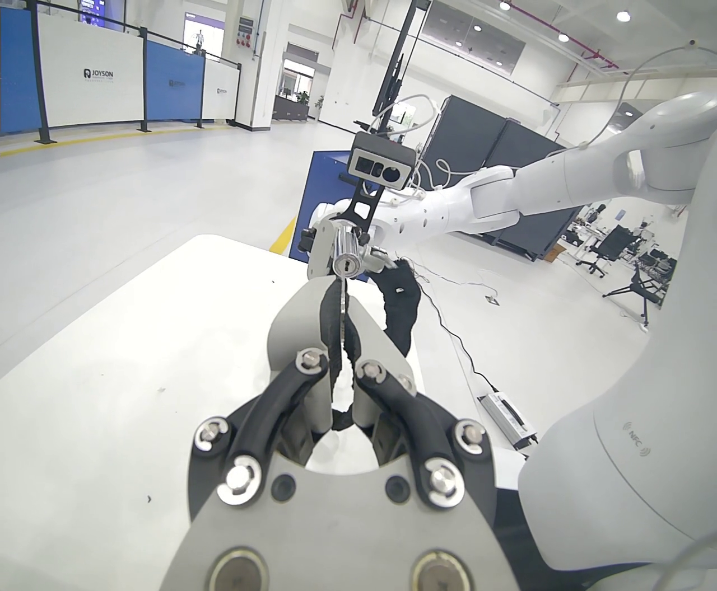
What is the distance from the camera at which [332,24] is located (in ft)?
17.276

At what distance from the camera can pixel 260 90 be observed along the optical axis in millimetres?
4658

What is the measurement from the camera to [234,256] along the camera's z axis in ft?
2.219

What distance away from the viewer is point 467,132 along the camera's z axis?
10.773 feet

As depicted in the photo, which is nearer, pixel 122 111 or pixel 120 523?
pixel 120 523

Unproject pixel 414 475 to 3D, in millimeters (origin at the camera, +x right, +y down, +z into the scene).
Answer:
(17, 41, 61)

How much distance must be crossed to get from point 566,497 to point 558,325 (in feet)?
9.909

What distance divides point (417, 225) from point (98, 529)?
54.1 centimetres

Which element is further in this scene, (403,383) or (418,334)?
(418,334)

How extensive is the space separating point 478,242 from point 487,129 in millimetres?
1604

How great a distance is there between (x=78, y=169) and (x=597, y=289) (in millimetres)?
6859

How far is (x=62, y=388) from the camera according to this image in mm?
309

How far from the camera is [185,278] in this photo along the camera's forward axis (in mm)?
549

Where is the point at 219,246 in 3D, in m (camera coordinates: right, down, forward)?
(-0.319, -0.139, 0.687)

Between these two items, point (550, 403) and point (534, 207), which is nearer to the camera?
point (534, 207)

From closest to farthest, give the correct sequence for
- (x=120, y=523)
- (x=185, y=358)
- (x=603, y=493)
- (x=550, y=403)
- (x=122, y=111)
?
(x=120, y=523), (x=603, y=493), (x=185, y=358), (x=550, y=403), (x=122, y=111)

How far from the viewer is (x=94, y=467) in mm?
261

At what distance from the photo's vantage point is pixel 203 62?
379.9 centimetres

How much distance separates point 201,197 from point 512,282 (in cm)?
351.7

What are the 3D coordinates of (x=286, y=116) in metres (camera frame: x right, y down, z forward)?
(-1.262, -4.132, 5.875)

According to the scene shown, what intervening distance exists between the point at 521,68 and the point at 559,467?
24.675 ft

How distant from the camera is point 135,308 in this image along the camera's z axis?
446mm

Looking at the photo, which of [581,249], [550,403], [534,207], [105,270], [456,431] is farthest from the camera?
[581,249]
